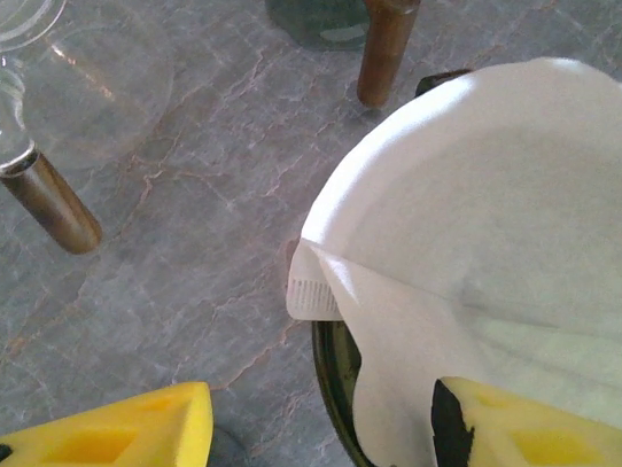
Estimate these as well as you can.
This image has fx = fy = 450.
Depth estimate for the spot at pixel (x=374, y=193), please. 101mm
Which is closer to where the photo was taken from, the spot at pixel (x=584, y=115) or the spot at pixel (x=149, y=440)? the spot at pixel (x=149, y=440)
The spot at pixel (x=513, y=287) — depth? 148mm
